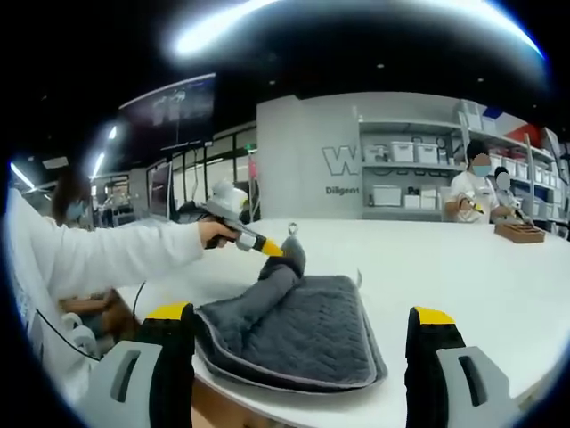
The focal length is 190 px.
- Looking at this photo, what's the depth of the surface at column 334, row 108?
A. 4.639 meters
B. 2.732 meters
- B
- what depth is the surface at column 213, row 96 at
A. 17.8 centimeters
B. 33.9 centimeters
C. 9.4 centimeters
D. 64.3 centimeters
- D
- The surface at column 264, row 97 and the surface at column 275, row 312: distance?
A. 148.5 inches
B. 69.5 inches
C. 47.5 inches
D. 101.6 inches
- A
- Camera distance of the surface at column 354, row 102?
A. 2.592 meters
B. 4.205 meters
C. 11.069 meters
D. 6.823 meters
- A
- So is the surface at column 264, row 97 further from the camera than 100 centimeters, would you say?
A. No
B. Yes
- B
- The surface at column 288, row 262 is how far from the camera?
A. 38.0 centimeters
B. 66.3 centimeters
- A
